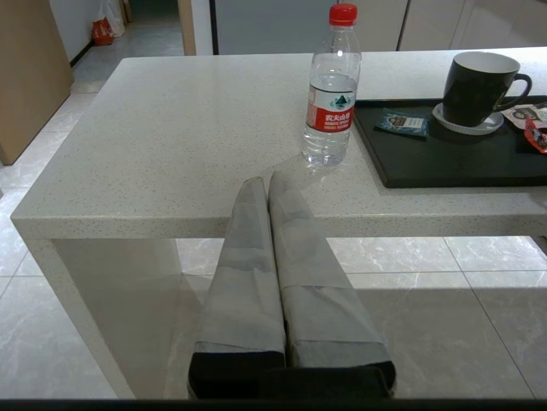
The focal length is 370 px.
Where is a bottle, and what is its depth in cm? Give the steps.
Pixel: (332, 86)
Opposite edges: (309, 82), (357, 89)
Size in the image = √((357 − 309)² + (89 − 82)²) = 49 px
Real size ≈ 6.1 cm
Distance = focal length × real size / size in the image = 370 × 6.1 / 49 = 46.1 cm
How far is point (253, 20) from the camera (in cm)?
194.0
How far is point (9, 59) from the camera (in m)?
2.166
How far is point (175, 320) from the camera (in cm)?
133.9
